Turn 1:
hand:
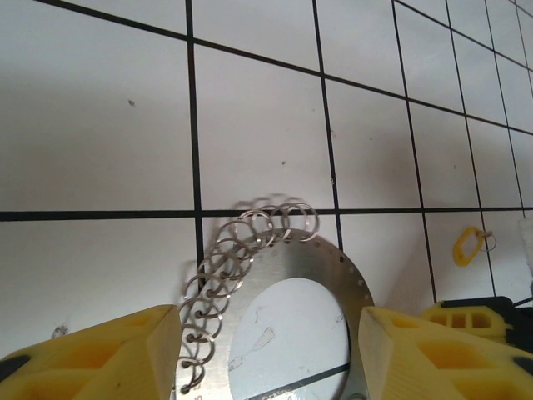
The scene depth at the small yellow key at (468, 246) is 0.306 meters.
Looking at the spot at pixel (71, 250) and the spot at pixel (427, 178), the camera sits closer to the spot at pixel (71, 250).
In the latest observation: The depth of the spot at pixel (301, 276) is 0.201 meters.
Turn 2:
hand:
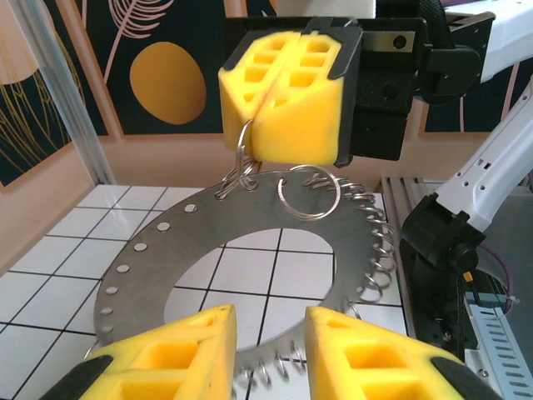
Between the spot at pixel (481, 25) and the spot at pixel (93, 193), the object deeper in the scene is the spot at pixel (93, 193).
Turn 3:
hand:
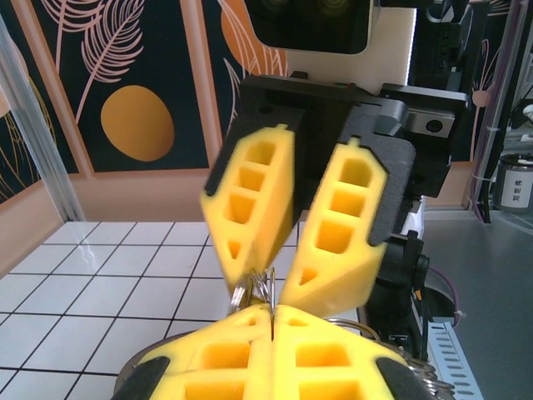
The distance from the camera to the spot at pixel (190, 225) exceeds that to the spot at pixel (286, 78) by 0.639 meters.
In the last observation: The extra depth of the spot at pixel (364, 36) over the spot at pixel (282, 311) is 0.024 meters.
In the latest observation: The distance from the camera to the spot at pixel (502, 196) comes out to 0.705 meters.
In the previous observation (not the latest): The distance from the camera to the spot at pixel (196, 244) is 0.128 meters.
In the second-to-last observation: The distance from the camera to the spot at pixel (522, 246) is 0.547 meters.
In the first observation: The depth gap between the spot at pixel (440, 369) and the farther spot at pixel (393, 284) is 0.185 meters.
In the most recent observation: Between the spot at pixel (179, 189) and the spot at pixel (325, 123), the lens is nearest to the spot at pixel (325, 123).
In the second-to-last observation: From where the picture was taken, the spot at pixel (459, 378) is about 0.058 meters away.
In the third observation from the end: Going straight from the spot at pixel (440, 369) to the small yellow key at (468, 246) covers 0.293 meters.
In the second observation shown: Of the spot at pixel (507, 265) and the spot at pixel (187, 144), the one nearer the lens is the spot at pixel (507, 265).
